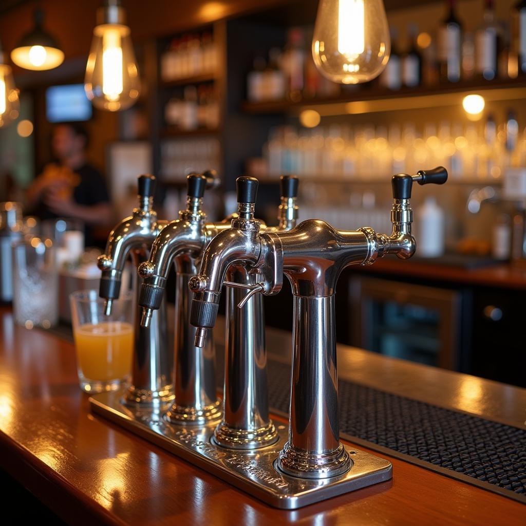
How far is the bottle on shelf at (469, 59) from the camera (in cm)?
321.5
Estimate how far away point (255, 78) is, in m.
4.070
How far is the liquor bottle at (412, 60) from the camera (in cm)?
341.8
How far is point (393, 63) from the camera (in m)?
3.461
